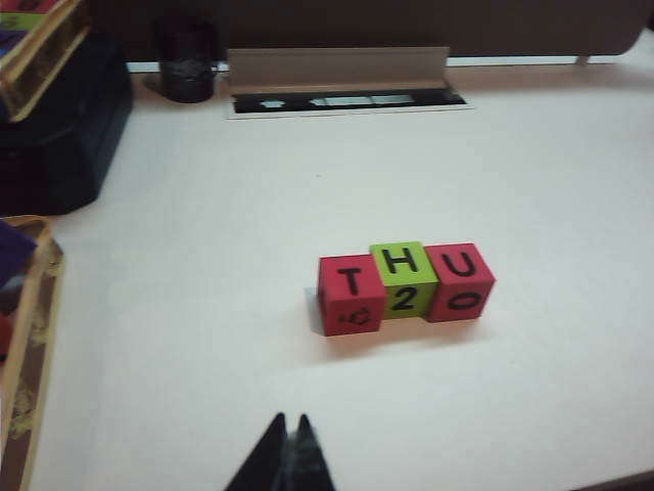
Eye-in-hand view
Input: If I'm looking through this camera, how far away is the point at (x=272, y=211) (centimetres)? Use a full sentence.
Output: The z-distance from the camera to the point at (x=272, y=211) is 53.0 centimetres.
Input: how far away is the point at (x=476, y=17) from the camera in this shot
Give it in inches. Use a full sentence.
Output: Relative to the camera, the point at (x=476, y=17) sits at a depth of 31.0 inches.
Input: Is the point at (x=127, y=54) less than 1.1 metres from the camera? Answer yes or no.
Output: yes
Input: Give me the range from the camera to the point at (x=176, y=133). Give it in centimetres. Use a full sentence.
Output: From the viewpoint of this photo, the point at (x=176, y=133) is 63.0 centimetres away.
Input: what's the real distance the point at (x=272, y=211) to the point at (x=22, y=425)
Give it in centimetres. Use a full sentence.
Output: The point at (x=22, y=425) lies at a distance from the point at (x=272, y=211) of about 30.2 centimetres.
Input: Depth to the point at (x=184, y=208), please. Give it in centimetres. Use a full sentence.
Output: The camera is separated from the point at (x=184, y=208) by 52.2 centimetres.
